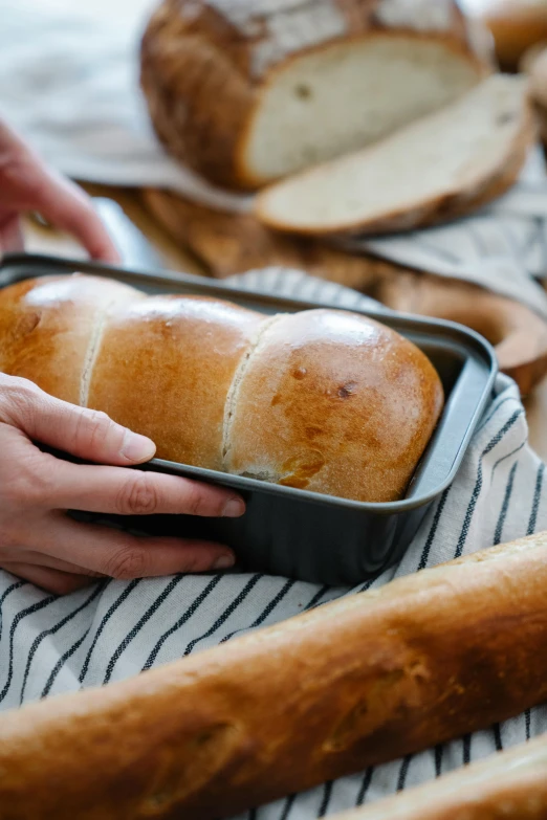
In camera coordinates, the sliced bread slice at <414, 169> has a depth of 731 mm.
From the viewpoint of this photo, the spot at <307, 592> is 489 mm away.
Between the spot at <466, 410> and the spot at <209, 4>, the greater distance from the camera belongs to the spot at <209, 4>.
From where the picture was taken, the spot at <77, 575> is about 498 mm away.
